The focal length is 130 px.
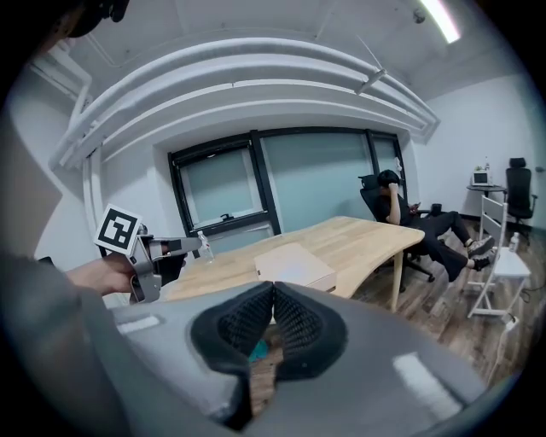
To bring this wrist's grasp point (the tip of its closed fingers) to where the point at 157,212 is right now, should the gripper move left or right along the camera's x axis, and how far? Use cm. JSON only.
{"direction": "left", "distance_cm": 97.7}

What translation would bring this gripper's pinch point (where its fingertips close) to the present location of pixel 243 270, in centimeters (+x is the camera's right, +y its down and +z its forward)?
(-15.7, 22.1, 53.5)

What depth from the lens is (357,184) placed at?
1597 mm

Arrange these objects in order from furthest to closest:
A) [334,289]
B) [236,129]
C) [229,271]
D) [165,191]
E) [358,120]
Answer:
[358,120] → [236,129] → [165,191] → [229,271] → [334,289]

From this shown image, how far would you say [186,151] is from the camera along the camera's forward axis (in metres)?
1.098

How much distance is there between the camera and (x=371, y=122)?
123.5cm

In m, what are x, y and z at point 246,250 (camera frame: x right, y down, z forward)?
(-0.209, 0.238, 0.917)

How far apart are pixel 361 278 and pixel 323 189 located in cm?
130.3

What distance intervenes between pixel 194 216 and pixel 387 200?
1.964 meters

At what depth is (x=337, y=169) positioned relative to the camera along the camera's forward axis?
1509mm

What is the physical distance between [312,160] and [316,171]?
0.153 m

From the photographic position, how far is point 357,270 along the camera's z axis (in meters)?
0.416

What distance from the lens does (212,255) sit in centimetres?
85.3

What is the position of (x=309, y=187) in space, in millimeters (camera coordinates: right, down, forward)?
(408, -362, 1466)

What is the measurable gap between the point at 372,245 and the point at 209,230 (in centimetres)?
135.9

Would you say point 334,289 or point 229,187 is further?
point 229,187

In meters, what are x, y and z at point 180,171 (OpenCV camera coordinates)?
(-1.001, -0.500, 1.147)

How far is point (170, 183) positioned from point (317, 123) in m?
1.722

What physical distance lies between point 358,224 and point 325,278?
691mm

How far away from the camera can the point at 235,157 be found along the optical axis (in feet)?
4.172

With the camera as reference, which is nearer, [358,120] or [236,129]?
[236,129]

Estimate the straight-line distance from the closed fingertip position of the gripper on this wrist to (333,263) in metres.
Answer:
0.498

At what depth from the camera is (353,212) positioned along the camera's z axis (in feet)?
5.356

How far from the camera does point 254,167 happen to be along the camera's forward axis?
4.218 ft

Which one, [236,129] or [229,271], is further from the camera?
[236,129]

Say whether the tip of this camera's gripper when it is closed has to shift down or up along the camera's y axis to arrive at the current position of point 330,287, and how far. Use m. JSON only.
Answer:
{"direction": "down", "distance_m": 0.172}

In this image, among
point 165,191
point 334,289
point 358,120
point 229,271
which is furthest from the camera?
point 358,120
